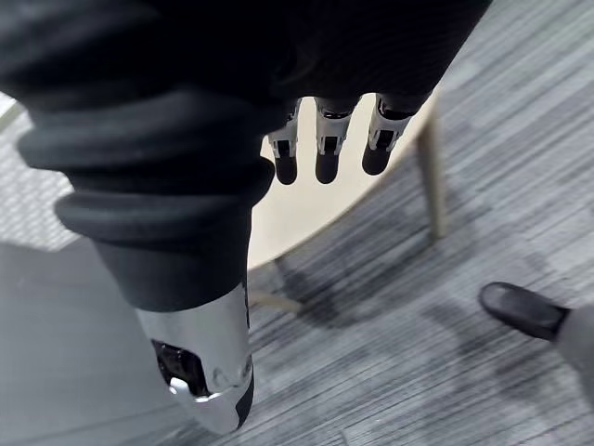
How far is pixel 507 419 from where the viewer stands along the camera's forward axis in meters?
0.473

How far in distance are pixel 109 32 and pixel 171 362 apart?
0.296ft

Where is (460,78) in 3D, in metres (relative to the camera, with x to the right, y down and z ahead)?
(0.413, -0.373, 0.679)

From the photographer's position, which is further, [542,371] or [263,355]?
[263,355]

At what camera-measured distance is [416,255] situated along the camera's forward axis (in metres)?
0.608

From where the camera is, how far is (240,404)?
112 millimetres

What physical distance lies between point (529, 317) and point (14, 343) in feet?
2.442

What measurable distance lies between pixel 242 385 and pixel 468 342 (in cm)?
56.8

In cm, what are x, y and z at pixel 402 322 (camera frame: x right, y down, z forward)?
(23.2, 18.6, 58.1)

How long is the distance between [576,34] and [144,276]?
0.955 meters

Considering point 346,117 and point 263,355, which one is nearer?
point 346,117

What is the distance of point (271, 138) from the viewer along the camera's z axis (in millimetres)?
126

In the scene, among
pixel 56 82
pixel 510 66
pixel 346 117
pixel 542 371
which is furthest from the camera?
pixel 510 66

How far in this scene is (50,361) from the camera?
0.364 metres

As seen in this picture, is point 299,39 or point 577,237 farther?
point 577,237

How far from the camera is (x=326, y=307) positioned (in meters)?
0.658

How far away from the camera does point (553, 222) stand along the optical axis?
52.4 centimetres

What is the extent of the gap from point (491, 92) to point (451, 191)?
25.4cm

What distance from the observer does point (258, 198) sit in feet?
0.210

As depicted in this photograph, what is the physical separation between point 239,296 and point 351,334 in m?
0.587

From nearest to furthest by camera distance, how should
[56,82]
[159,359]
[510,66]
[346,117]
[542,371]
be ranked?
[56,82], [159,359], [346,117], [542,371], [510,66]

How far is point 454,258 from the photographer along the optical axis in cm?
57.5

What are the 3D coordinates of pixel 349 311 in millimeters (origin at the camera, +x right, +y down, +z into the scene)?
(134, 177, 633)
